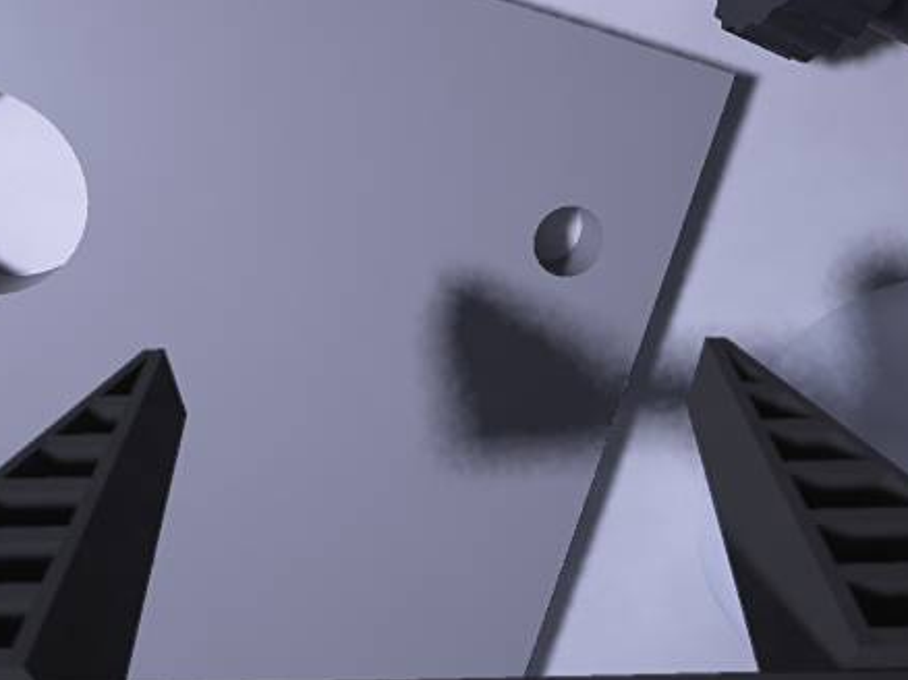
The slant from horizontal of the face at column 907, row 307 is 88 degrees.
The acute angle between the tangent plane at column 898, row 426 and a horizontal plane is 89 degrees.
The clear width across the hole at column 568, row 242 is 0.7 inches.
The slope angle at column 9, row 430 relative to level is 0 degrees.
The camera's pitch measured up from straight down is 22 degrees.
